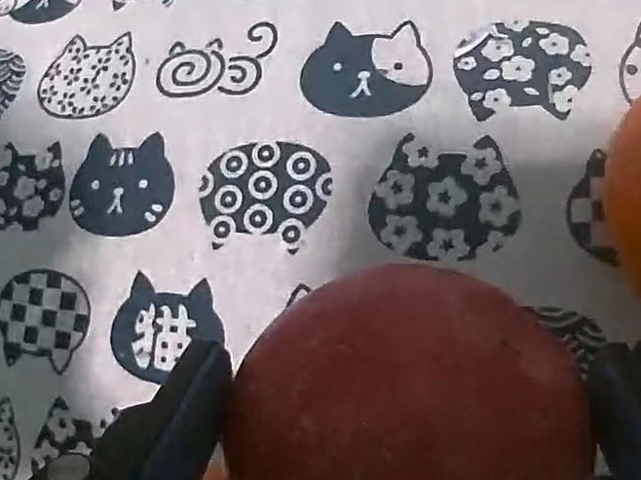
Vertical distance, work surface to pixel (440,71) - 0.0 centimeters
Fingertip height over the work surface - 2.5 centimeters
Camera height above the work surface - 15.8 centimeters
